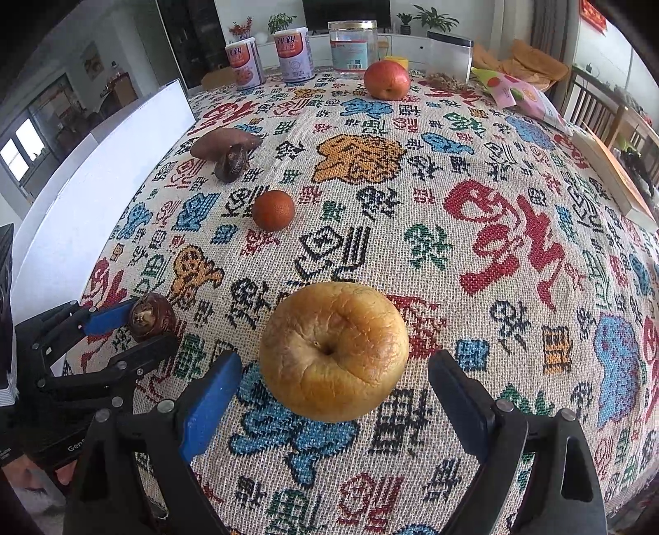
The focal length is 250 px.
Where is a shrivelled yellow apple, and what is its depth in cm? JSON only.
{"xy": [335, 350], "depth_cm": 9.6}
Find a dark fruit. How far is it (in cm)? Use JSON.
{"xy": [150, 317], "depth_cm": 14.3}
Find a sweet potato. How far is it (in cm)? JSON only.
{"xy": [224, 142], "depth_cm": 23.1}
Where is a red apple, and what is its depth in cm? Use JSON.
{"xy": [386, 79], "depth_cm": 25.6}
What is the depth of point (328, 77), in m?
0.376
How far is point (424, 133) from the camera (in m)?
0.244
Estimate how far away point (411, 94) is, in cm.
31.2
